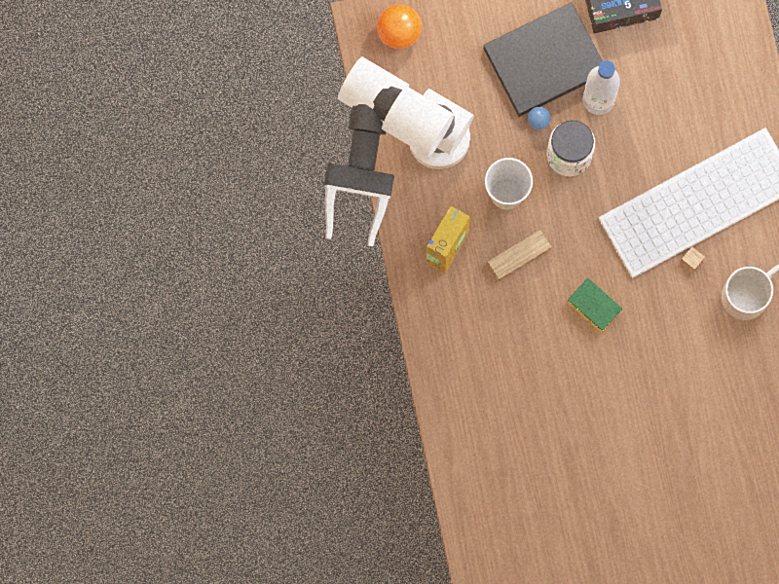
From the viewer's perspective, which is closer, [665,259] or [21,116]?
[665,259]

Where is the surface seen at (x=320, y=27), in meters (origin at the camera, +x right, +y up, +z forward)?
(-0.153, 0.588, 6.397)

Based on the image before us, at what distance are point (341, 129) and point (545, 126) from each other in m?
1.080

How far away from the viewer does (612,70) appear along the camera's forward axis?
16.937 feet

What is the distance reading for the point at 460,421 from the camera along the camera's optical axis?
5287mm

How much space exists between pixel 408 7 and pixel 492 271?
1.697ft

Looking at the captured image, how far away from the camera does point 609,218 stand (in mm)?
5334

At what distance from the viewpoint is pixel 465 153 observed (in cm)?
536.6

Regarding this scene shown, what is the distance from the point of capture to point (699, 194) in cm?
534.0

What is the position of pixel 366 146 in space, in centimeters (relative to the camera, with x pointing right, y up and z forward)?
(-4.0, 25.2, 497.8)

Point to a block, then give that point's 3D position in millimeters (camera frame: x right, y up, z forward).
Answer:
[519,255], at (240, 67, 5318)

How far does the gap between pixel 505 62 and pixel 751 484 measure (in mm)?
905

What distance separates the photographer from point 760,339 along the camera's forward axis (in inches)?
209.02

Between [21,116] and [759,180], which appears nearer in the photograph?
[759,180]

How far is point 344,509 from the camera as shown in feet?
20.377

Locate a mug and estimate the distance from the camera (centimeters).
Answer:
(748, 292), 532.0 centimeters

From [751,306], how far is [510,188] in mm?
496

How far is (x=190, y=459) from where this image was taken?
6.233 meters
